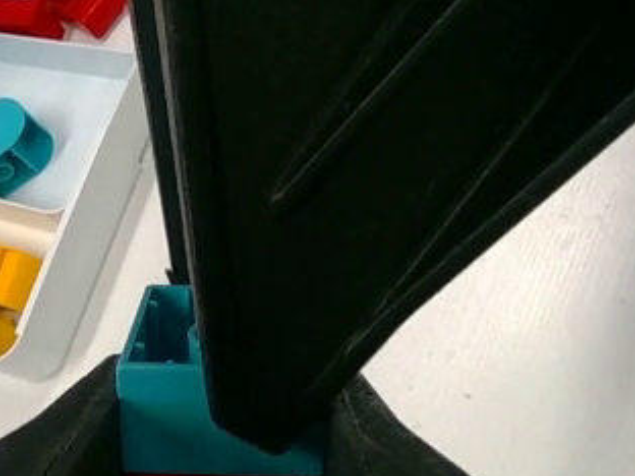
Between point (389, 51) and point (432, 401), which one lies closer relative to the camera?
point (389, 51)

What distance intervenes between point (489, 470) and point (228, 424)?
10.05 inches

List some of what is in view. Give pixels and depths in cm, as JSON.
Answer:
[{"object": "stacked cyan-and-red plastic brick", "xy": [202, 424], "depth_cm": 11.5}]

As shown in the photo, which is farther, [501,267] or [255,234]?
[501,267]

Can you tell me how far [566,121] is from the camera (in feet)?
0.32

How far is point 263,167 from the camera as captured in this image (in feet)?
0.31

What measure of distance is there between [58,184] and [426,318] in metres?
0.22

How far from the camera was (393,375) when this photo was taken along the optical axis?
36.5 cm

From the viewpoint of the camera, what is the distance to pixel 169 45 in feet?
0.29

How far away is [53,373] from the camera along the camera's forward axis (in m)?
0.41

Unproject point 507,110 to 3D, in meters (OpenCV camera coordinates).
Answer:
(0.022, -0.015, 0.097)

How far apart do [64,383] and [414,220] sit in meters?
0.34

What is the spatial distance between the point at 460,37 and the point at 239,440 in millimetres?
64

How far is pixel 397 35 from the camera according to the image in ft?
0.30

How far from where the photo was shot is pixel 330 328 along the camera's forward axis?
10.6 cm

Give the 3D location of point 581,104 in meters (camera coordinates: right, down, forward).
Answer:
(0.030, -0.015, 0.095)

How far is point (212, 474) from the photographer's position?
0.384ft

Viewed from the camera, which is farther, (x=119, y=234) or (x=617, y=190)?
(x=119, y=234)
